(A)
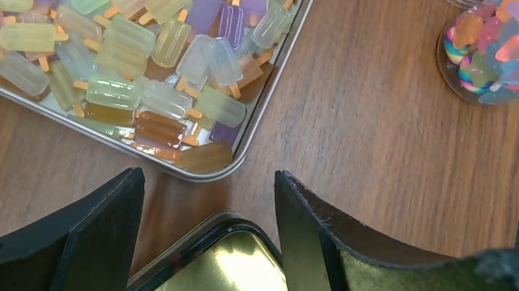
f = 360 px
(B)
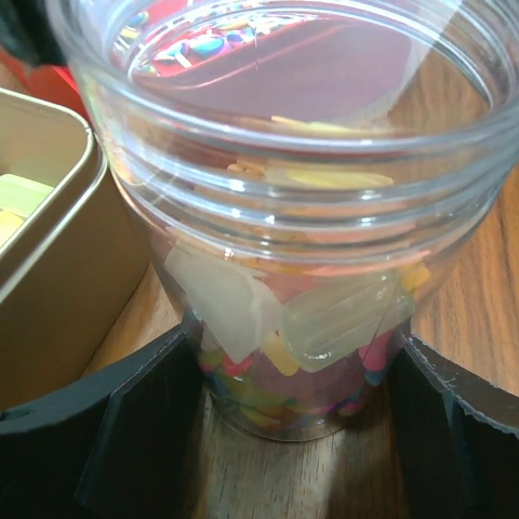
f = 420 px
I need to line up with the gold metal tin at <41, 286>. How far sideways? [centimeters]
left: 6.6
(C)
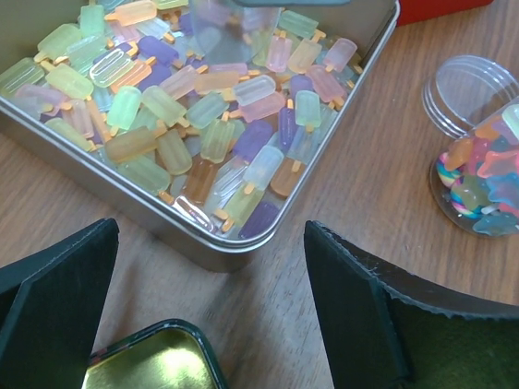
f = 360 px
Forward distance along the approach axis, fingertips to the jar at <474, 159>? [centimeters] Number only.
5.3
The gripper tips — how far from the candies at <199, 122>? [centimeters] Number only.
8.7
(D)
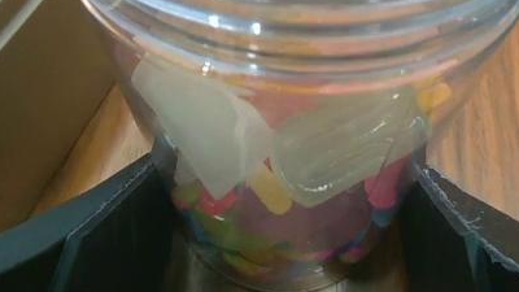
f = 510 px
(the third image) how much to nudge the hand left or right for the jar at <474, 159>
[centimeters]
right: 14.2
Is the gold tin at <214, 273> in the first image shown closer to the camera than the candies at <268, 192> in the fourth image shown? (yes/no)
no
